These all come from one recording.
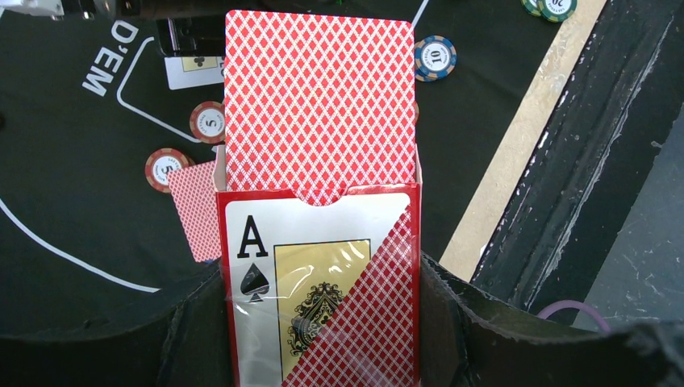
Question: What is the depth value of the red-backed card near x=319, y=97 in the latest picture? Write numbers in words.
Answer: Four inches.

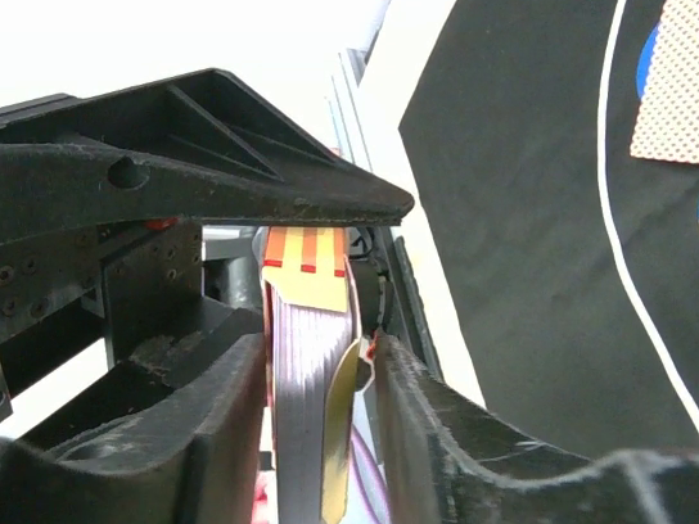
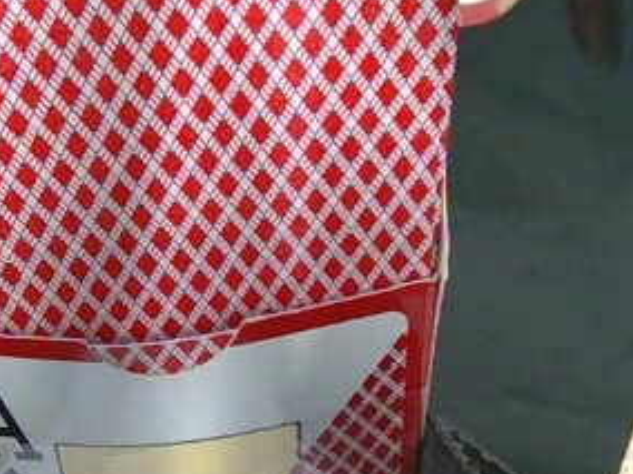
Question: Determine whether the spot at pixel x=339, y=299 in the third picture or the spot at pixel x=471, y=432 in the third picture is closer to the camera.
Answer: The spot at pixel x=339, y=299 in the third picture.

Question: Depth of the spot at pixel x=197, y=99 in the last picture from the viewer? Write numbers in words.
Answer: Four inches.

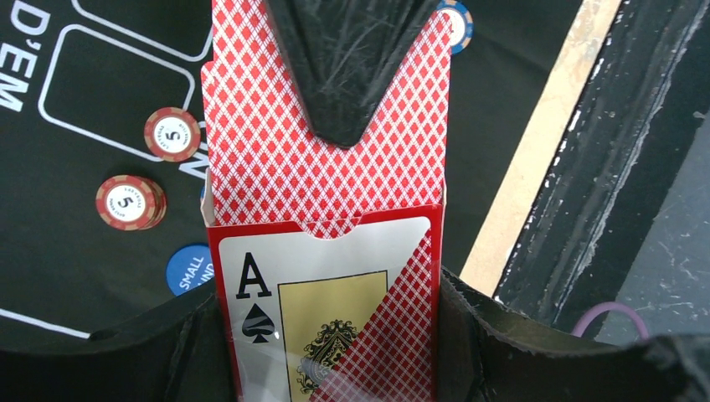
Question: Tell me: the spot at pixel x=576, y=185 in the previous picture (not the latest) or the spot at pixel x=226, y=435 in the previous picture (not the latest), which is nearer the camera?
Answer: The spot at pixel x=226, y=435 in the previous picture (not the latest).

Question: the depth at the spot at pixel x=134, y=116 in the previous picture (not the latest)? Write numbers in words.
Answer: Four inches.

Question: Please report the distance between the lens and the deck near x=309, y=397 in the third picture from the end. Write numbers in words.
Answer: Five inches.

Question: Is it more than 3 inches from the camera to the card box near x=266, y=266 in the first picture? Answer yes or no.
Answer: Yes.

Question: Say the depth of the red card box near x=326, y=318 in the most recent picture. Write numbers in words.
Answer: Four inches.

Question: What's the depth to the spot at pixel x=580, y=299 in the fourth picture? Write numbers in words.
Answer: Thirteen inches.

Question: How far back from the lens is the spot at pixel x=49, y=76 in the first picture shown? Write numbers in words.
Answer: Thirteen inches.

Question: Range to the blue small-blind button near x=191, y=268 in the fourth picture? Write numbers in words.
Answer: Eleven inches.

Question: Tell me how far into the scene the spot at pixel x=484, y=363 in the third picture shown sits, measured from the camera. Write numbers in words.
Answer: Thirteen inches.

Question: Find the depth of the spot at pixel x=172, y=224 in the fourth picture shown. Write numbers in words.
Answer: Eleven inches.

